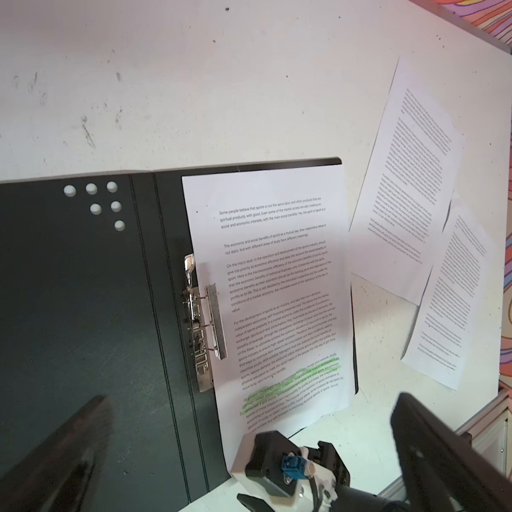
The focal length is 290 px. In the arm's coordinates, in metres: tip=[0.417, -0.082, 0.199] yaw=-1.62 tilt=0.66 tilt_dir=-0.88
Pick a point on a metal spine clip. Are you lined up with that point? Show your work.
Metal spine clip: at (192, 297)
Going straight down, the gripper lands at: (140, 306)
Gap right in the picture ~ 0.047 m
Gap up in the picture ~ 0.003 m
Picture right, in the arm's axes = (cos(yaw), sin(yaw)) = (cos(-1.62), sin(-1.62)) = (-0.049, -0.999)
Picture up, in the arm's axes = (-sin(yaw), cos(yaw)) = (0.999, -0.049)
Move = gap right * picture right + gap up * picture up = 0.047 * (-0.049, -0.999) + 0.003 * (0.999, -0.049) = (0.001, -0.047) m
Target = tip + move = (0.417, -0.082) + (0.001, -0.047) = (0.418, -0.129) m
Length of the move = sqrt(0.001**2 + (-0.047)**2) = 0.047 m
Lined up (within 0.02 m)? 0.047 >= 0.02, so no
